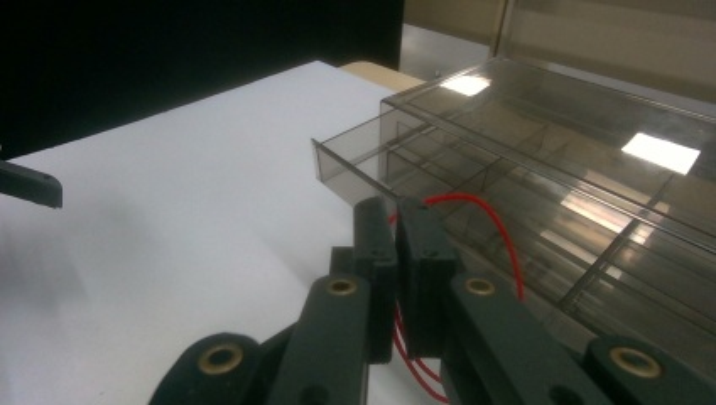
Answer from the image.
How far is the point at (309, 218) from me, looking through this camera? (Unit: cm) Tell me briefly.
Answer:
In camera coordinates, the point at (309, 218) has a depth of 30.8 centimeters.
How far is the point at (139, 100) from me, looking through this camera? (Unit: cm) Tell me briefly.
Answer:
In camera coordinates, the point at (139, 100) has a depth of 77.0 centimeters.
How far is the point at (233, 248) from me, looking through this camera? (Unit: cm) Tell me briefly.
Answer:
In camera coordinates, the point at (233, 248) has a depth of 28.4 centimeters.
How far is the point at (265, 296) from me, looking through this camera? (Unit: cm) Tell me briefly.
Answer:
In camera coordinates, the point at (265, 296) has a depth of 25.2 centimeters.
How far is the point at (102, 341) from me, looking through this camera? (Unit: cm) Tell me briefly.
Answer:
In camera coordinates, the point at (102, 341) has a depth of 22.8 centimeters.
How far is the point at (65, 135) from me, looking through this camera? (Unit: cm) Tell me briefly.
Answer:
In camera coordinates, the point at (65, 135) has a depth of 69.6 centimeters.
